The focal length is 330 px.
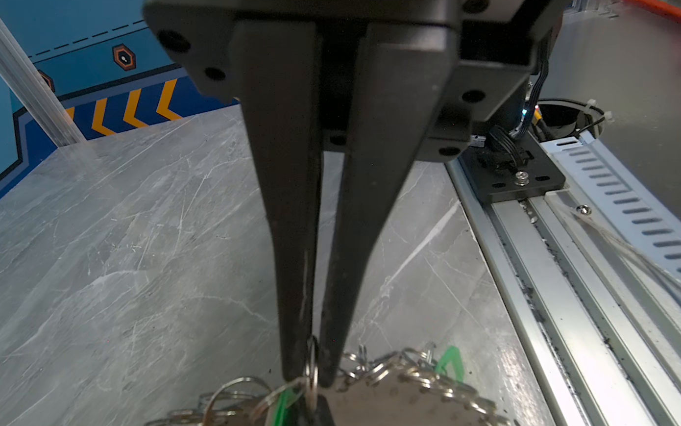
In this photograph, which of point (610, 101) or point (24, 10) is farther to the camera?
point (24, 10)

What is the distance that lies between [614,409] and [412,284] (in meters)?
0.124

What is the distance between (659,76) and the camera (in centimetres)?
39.8

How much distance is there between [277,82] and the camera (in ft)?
0.233

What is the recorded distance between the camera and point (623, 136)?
0.338 meters

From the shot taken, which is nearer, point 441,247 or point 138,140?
point 441,247

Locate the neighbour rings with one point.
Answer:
[409,370]

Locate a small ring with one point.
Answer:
(311,363)

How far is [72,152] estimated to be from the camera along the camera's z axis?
594 millimetres

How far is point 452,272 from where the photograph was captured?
26.0 centimetres

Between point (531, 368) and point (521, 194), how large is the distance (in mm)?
148

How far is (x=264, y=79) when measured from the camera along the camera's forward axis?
7.1cm

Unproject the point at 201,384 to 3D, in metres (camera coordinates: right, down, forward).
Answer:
(-0.100, 0.114, 0.223)

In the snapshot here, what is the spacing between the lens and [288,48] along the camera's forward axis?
0.070 metres

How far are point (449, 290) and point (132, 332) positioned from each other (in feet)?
0.864

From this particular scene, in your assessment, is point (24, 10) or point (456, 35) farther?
point (24, 10)

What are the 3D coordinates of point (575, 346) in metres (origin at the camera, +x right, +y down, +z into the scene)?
(0.140, 0.076, 0.210)

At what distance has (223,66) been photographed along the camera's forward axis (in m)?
0.093

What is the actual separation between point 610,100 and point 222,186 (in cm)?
44.3
